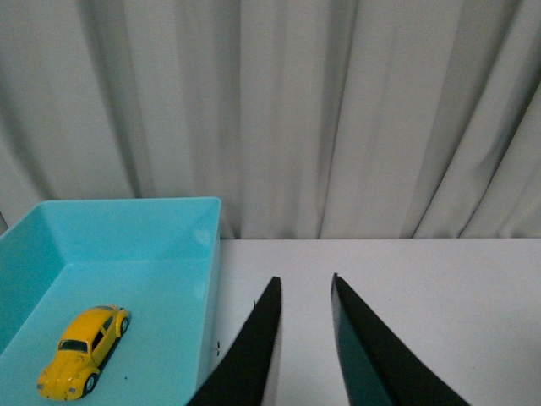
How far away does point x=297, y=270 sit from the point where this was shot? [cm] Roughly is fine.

49 centimeters

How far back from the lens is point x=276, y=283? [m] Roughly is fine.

0.10 meters

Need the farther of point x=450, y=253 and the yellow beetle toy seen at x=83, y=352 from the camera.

Point x=450, y=253

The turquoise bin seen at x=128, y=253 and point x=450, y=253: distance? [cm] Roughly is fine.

49 centimeters

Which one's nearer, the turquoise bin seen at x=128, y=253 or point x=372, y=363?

Point x=372, y=363

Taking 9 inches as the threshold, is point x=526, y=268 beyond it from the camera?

Yes

